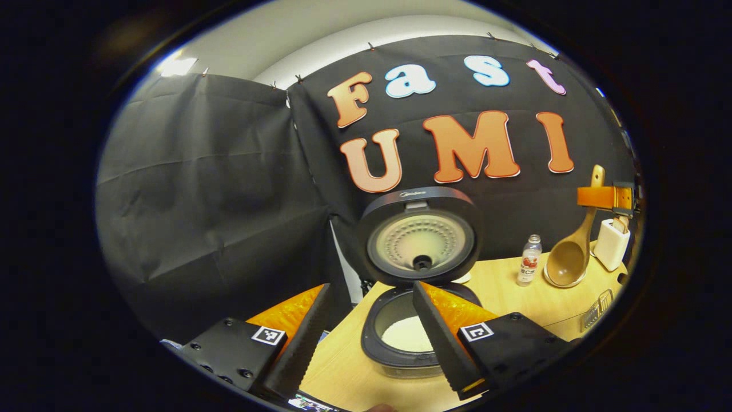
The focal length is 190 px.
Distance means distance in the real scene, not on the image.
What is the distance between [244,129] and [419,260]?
95.2 centimetres

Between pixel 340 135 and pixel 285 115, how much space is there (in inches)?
17.55

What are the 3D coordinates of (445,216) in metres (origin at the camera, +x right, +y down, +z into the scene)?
(0.126, 0.015, 0.270)

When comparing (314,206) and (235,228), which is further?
(314,206)

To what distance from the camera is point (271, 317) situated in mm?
84

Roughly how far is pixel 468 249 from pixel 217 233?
75.6cm

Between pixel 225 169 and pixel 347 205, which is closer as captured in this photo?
pixel 225 169

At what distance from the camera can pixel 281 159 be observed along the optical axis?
87.5 centimetres

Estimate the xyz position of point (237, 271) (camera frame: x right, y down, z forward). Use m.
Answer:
(-0.485, 0.272, 0.522)

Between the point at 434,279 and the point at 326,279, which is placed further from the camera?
the point at 326,279

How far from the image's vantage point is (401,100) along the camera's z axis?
2.307 feet

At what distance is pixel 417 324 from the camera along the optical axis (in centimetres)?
35.9

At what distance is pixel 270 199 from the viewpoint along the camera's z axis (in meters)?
0.763

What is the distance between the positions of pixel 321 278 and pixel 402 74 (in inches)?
51.59

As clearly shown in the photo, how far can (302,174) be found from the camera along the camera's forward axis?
39.55 inches

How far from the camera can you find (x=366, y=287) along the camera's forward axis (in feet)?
3.965

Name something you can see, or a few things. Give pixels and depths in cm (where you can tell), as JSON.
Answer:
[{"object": "wooden table", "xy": [515, 300]}, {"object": "rice cooker", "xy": [400, 335], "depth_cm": 32.9}, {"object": "white holder", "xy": [611, 244]}]

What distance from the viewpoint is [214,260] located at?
453 mm
